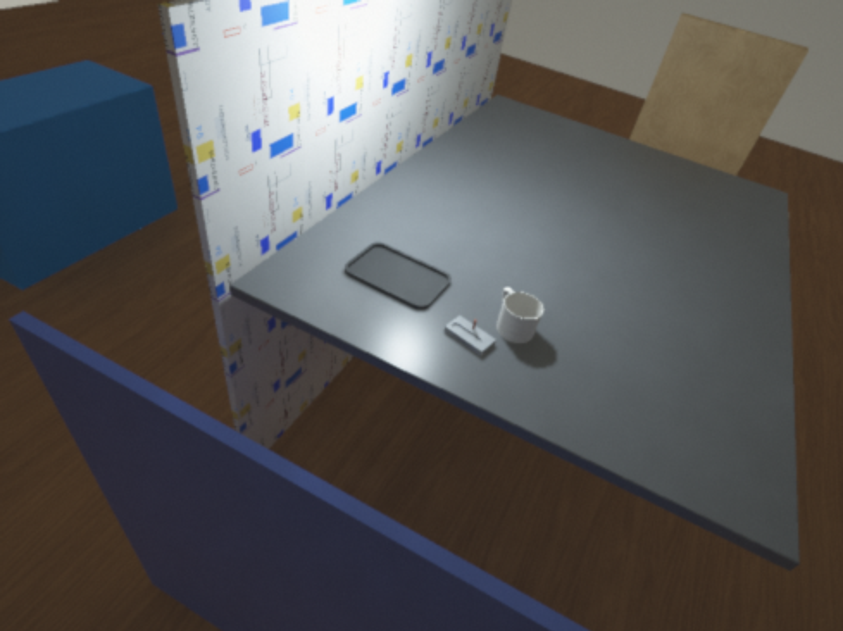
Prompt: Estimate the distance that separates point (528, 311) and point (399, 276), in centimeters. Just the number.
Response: 30

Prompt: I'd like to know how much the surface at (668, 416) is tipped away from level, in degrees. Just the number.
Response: 0

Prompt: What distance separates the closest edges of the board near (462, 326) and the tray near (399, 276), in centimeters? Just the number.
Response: 7

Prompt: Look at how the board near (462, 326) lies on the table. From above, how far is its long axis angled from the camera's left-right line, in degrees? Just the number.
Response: 41

